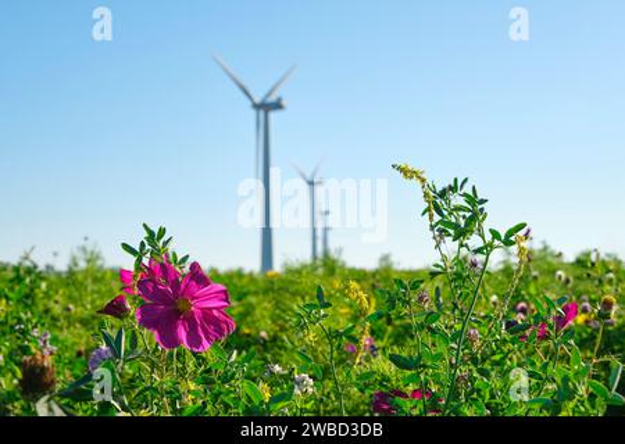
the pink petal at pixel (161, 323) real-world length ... 4.1 cm.
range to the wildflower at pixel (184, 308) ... 91.0 cm.
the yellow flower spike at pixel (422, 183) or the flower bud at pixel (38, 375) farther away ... The yellow flower spike.
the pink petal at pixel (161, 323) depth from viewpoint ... 89.8 cm.
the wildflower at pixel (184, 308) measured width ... 8.1 cm.
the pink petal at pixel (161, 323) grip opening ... 2.4 cm.
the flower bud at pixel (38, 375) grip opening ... 2.3 cm.
